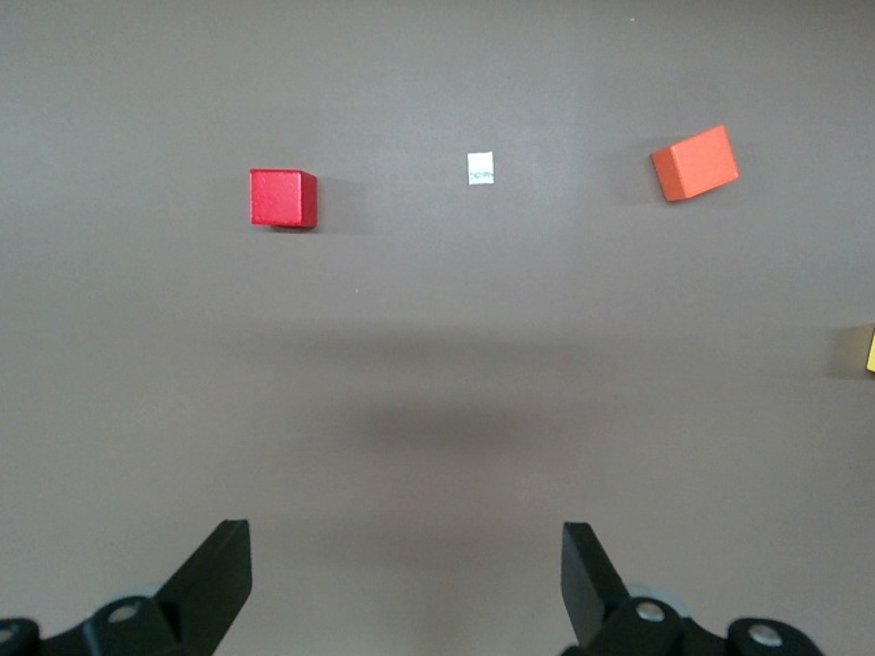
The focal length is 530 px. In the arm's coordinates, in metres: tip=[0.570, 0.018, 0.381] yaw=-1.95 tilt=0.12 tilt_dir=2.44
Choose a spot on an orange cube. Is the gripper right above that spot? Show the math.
Orange cube: pixel (693, 164)
Where the gripper would land: (446, 317)
Gap right in the image ~ 0.222 m
Gap up in the image ~ 0.141 m
Image right, in the arm's axes = (cos(yaw), sin(yaw)) = (cos(-1.95), sin(-1.95)) = (-0.370, -0.929)
Image up, in the arm's axes = (-sin(yaw), cos(yaw)) = (0.929, -0.370)
Move = gap right * image right + gap up * image up = 0.222 * (-0.370, -0.929) + 0.141 * (0.929, -0.370) = (0.049, -0.258) m
Goal = tip + move = (0.570, 0.018) + (0.049, -0.258) = (0.619, -0.240) m
Distance to move = sqrt(0.049**2 + (-0.258)**2) = 0.263 m
Lined up (within 0.02 m)? 0.263 >= 0.02, so no
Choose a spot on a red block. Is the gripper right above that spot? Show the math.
Red block: pixel (280, 192)
Where the gripper would land: (446, 317)
Gap right in the image ~ -0.148 m
Gap up in the image ~ 0.125 m
Image right, in the arm's axes = (cos(yaw), sin(yaw)) = (cos(-1.95), sin(-1.95)) = (-0.370, -0.929)
Image up, in the arm's axes = (-sin(yaw), cos(yaw)) = (0.929, -0.370)
Move = gap right * image right + gap up * image up = -0.148 * (-0.370, -0.929) + 0.125 * (0.929, -0.370) = (0.171, 0.091) m
Goal = tip + move = (0.570, 0.018) + (0.171, 0.091) = (0.741, 0.109) m
Distance to move = sqrt(0.171**2 + 0.091**2) = 0.194 m
Lined up (within 0.02 m)? 0.194 >= 0.02, so no
